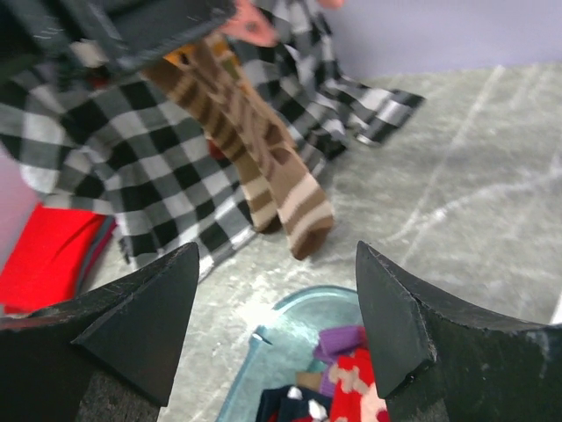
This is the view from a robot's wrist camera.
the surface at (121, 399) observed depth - 0.082m
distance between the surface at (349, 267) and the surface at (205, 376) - 0.230m
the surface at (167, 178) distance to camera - 0.588m
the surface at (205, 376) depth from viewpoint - 0.437m
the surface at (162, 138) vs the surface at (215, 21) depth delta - 0.363m
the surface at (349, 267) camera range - 0.438m
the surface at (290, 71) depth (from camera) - 0.604m
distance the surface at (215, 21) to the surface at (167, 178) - 0.435m
